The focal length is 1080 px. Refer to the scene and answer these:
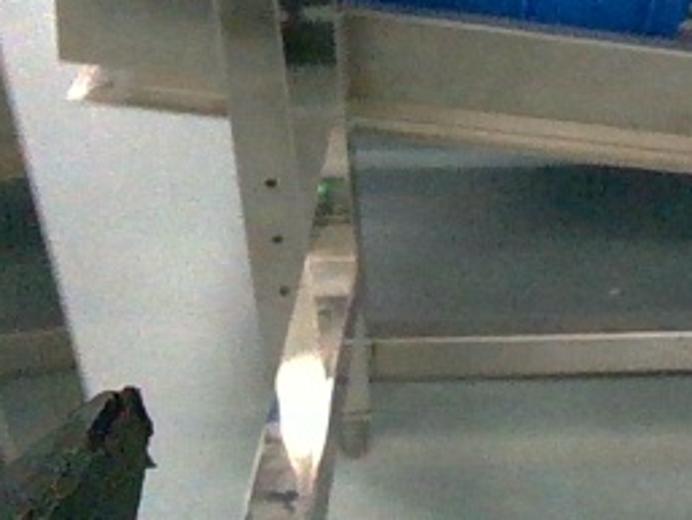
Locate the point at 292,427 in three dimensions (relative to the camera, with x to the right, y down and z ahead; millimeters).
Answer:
(-30, 96, 640)

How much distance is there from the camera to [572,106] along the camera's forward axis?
0.822m

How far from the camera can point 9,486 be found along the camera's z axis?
0.088m

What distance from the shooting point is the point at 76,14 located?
0.803 m

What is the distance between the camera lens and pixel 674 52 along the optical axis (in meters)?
0.790

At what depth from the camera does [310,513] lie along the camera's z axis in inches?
23.22

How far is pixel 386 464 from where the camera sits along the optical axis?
881 mm

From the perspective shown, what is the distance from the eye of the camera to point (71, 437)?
0.094 meters

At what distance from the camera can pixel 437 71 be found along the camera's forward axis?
2.655 ft

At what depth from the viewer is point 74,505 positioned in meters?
0.091

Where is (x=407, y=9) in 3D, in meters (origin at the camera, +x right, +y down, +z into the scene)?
(0.046, -0.188, 0.794)
